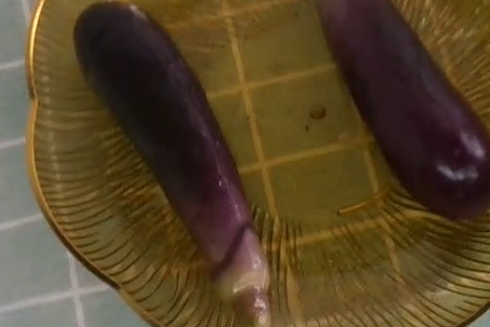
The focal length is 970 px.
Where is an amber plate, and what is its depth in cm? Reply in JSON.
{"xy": [390, 274], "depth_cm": 42.9}
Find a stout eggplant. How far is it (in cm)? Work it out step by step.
Location: (443, 155)
Opposite edges: (350, 94), (422, 45)
Size in the image = √((422 - 350)² + (94 - 45)²) = 87 px
Real size ≈ 3.8 cm
Depth = focal length · real size / size in the image = 970 · 3.8 / 87 = 42.4 cm
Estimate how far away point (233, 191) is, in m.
0.410
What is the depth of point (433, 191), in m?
0.407
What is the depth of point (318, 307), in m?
0.424
